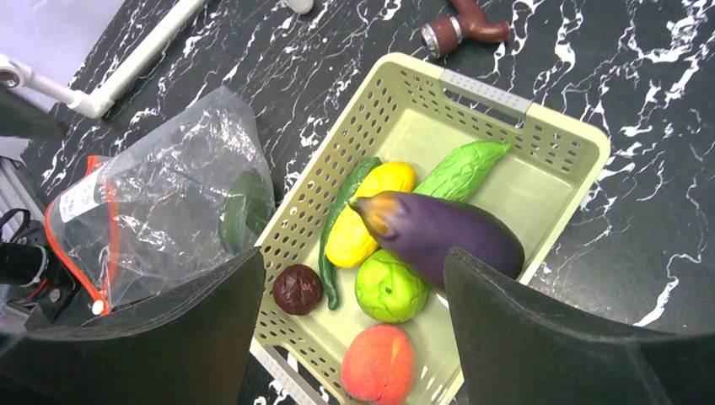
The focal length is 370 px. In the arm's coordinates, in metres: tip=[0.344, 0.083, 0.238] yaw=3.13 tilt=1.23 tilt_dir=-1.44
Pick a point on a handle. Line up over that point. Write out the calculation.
Handle: at (462, 28)
Where the gripper would land: (424, 288)
Offset right in the picture ~ 0.052 m
Offset up in the picture ~ 0.274 m
Picture right, in the arm's axes = (cos(yaw), sin(yaw)) = (cos(3.13), sin(3.13)) = (-1.000, 0.012)
Picture up, in the arm's axes = (-sin(yaw), cos(yaw)) = (-0.012, -1.000)
Move = offset right * picture right + offset up * picture up = 0.052 * (-1.000, 0.012) + 0.274 * (-0.012, -1.000) = (-0.055, -0.273) m
Goal = tip + move = (0.344, 0.083) + (-0.055, -0.273) = (0.289, -0.190) m
Length of the move = sqrt((-0.055)**2 + (-0.273)**2) = 0.278 m
Lined up already (within 0.02 m)? 0.278 >= 0.02, so no
